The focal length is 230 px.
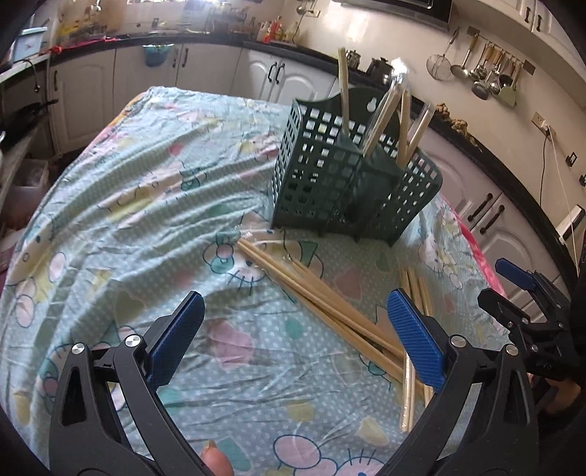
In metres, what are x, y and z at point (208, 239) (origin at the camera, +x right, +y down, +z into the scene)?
(-0.076, 0.006, 0.196)

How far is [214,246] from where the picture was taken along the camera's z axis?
0.642ft

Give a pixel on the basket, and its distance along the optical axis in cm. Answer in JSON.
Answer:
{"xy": [329, 182], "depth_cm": 20.6}

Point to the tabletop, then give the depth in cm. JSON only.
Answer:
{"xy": [109, 204], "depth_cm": 18.1}

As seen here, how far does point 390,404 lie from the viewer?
139 millimetres

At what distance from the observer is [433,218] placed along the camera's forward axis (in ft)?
1.225

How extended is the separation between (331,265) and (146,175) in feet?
0.790

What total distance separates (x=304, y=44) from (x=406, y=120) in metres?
1.778

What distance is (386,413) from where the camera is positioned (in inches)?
5.19

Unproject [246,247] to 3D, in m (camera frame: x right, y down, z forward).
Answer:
(-0.043, 0.013, 0.205)

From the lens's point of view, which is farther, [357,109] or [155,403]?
[357,109]

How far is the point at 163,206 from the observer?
204 mm

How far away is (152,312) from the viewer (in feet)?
0.450

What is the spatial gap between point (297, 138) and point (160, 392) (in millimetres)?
212

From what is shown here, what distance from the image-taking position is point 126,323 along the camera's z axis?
0.123 m

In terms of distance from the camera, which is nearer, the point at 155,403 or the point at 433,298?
the point at 155,403

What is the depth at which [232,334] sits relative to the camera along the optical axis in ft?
0.494

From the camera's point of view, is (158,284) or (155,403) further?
(158,284)

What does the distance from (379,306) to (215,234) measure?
6.90 inches
